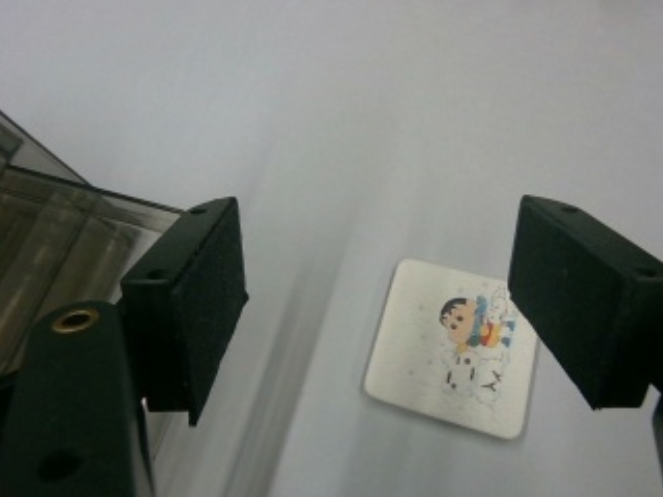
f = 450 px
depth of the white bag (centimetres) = white bag not found
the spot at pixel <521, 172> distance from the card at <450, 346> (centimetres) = 8.6
